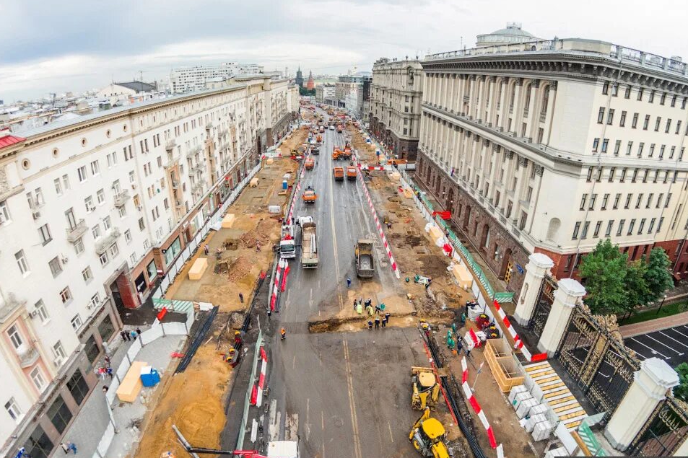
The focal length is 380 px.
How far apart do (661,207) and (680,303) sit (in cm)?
1174

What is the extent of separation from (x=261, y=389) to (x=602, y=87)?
37.5m

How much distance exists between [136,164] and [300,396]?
2881 cm

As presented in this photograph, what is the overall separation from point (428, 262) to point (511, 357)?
1921cm

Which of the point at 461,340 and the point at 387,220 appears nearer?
the point at 461,340

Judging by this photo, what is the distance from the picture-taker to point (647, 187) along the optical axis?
39102 millimetres

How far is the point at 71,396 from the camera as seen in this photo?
27339 millimetres

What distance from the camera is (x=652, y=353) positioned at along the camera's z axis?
116ft

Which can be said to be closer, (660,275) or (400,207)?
(660,275)

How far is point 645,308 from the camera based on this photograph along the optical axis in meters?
42.2

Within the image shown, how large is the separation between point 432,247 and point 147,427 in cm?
3973

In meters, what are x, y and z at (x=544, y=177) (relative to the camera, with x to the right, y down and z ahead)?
(20.03, -5.18, 38.01)

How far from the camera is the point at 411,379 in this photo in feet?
99.9

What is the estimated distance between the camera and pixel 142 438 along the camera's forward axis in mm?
25126

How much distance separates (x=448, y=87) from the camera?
6784 centimetres

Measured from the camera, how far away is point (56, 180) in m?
27.9

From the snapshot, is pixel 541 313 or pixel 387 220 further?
pixel 387 220

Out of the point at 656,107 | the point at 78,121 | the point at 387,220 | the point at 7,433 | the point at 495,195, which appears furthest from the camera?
the point at 387,220

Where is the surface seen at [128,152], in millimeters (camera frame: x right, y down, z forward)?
(-21756, -7730, 37883)

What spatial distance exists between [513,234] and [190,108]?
45.8 metres

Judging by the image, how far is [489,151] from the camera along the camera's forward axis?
168 ft

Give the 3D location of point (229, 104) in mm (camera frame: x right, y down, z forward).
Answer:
(-22491, -24456, 74179)

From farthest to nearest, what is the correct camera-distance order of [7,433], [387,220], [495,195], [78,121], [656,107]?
[387,220]
[495,195]
[656,107]
[78,121]
[7,433]
